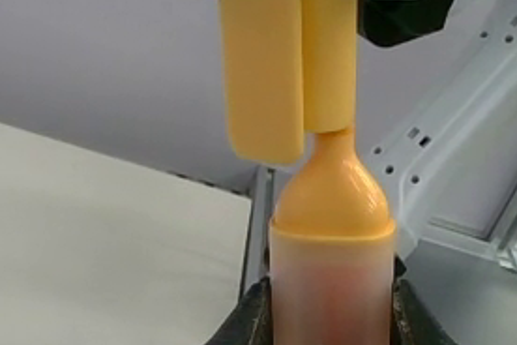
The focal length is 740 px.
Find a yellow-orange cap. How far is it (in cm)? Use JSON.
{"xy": [291, 0], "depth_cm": 10.7}
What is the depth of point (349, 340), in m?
0.136
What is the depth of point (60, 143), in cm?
71.6
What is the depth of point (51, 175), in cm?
66.5
